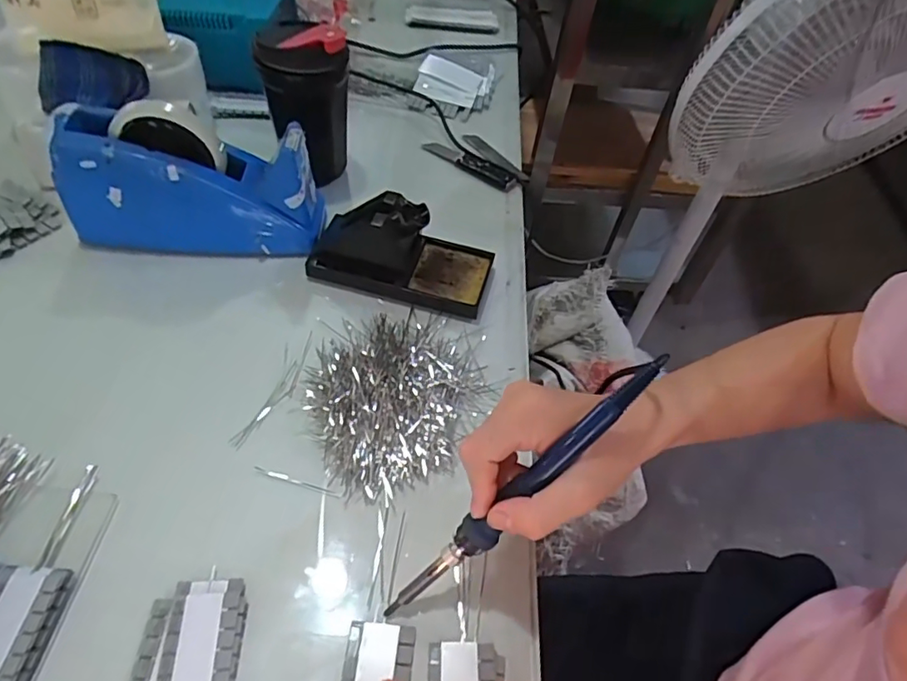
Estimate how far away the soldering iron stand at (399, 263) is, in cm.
50.7
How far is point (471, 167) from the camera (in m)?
0.642
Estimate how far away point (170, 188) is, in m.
0.470
